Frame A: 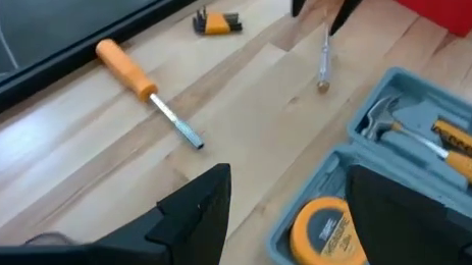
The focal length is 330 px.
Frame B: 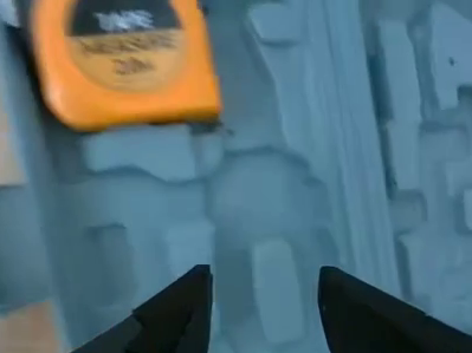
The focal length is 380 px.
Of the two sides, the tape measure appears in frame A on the right.
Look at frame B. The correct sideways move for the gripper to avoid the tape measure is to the right.
